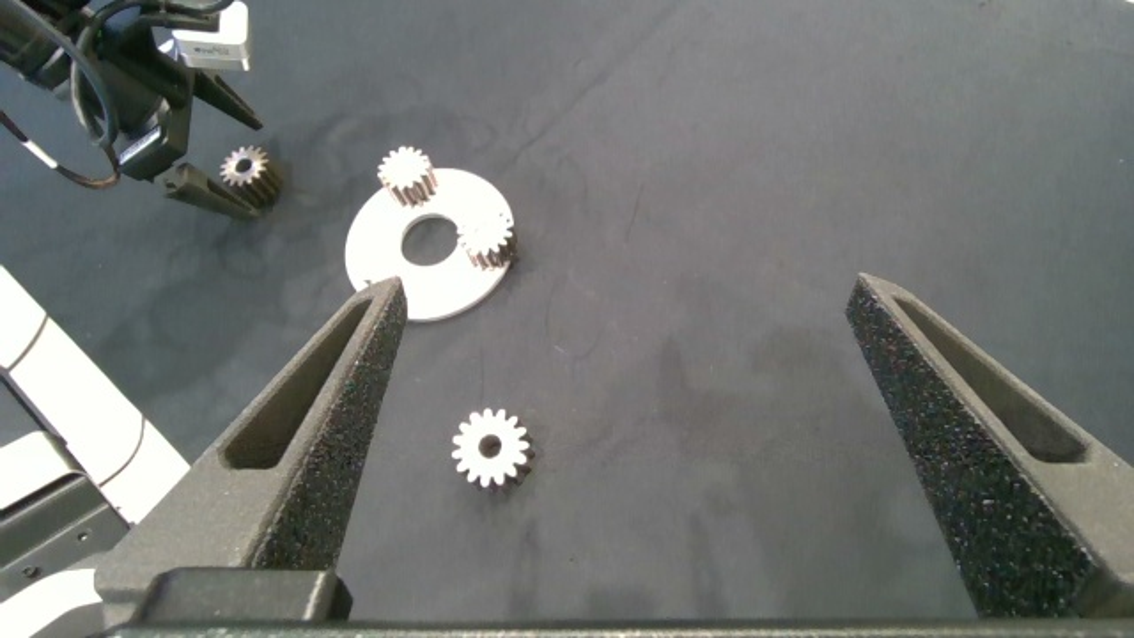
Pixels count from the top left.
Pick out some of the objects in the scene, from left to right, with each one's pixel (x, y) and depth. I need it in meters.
- silver metal gear: [250, 172]; 0.479 m
- silver metal gear: [408, 174]; 0.451 m
- white ring plate: [449, 287]; 0.448 m
- silver metal gear: [491, 451]; 0.403 m
- silver metal gear: [493, 243]; 0.429 m

